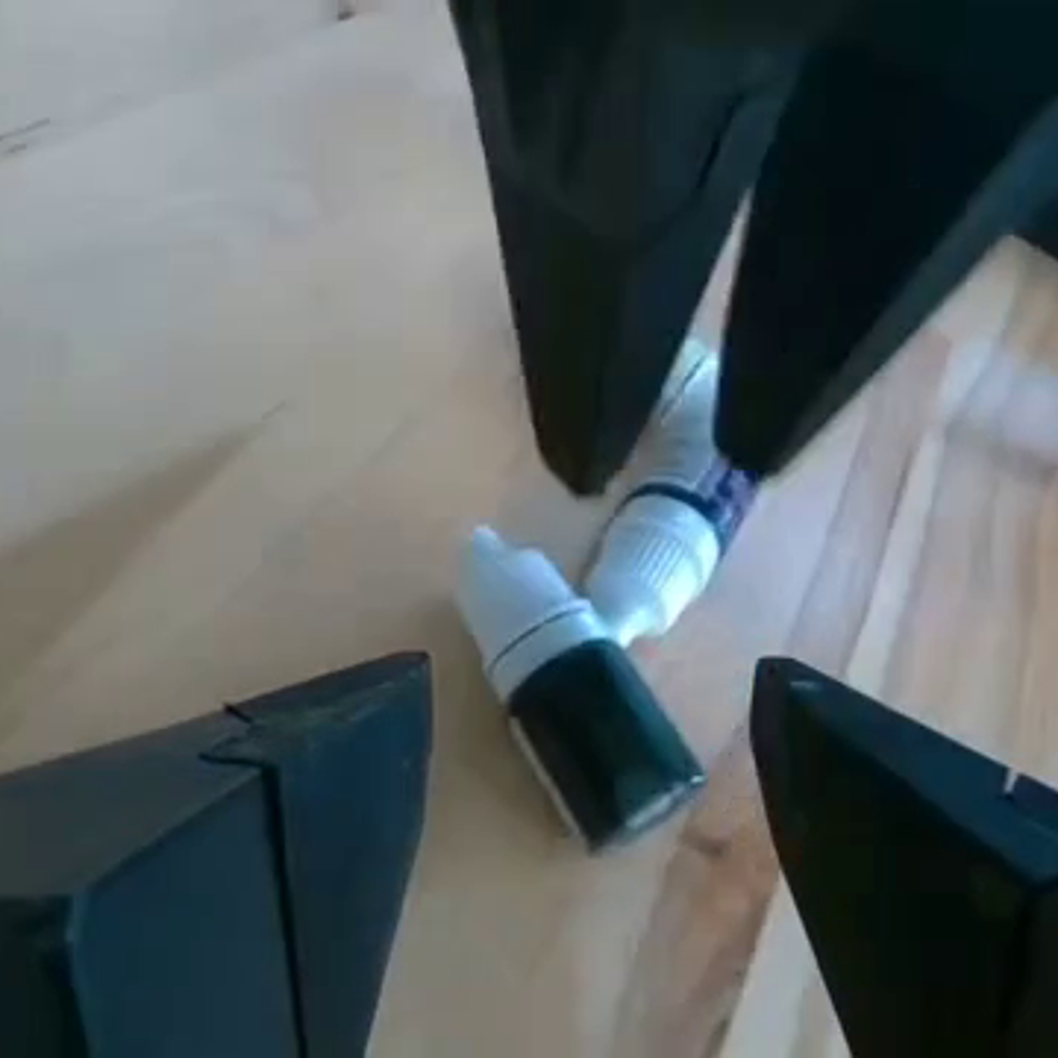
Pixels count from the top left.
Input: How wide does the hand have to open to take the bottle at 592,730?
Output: That'd be about 17 millimetres.
